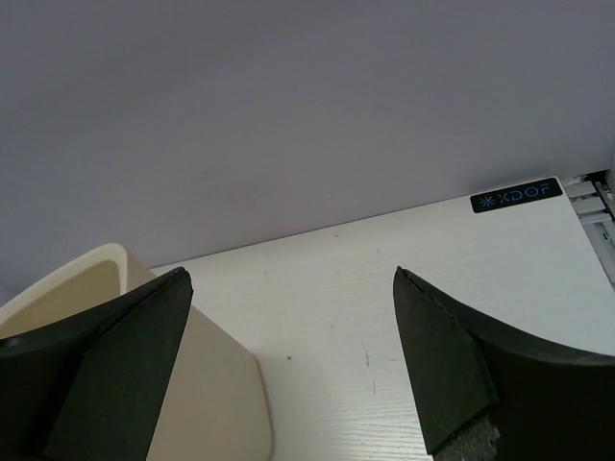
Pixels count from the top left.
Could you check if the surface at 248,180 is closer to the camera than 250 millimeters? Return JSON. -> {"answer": false}
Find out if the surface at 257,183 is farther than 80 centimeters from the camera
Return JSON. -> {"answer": false}
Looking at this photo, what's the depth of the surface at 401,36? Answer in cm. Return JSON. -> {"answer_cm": 38.1}
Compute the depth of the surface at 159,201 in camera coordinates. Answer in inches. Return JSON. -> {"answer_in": 23.9}
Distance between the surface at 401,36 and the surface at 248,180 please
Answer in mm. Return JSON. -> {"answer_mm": 280}
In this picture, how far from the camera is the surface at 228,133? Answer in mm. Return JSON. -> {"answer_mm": 492}
